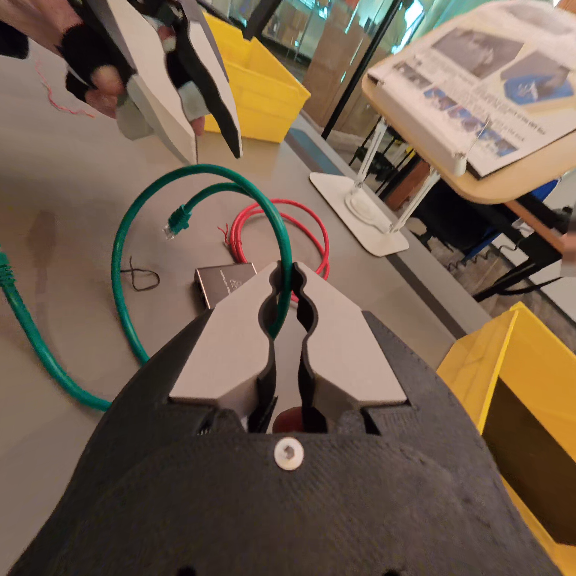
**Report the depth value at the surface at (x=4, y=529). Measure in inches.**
4.6 in

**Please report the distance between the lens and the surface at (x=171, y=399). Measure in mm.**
64 mm

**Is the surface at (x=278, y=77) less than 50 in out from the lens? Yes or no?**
yes

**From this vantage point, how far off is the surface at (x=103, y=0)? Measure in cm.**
13.3 cm

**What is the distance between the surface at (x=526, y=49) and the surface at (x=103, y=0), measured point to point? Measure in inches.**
21.3 in

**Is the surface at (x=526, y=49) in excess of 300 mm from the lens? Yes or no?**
yes

